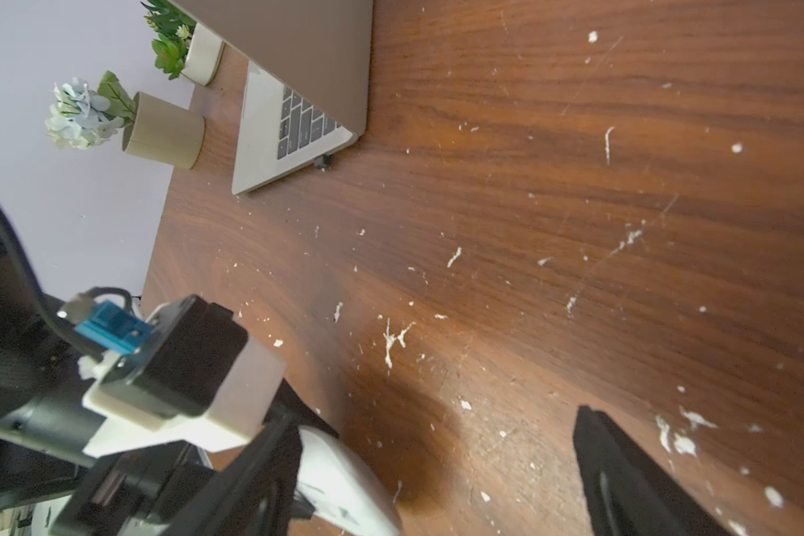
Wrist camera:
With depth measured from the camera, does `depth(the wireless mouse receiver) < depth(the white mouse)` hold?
no
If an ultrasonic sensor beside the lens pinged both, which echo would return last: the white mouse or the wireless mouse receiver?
the wireless mouse receiver
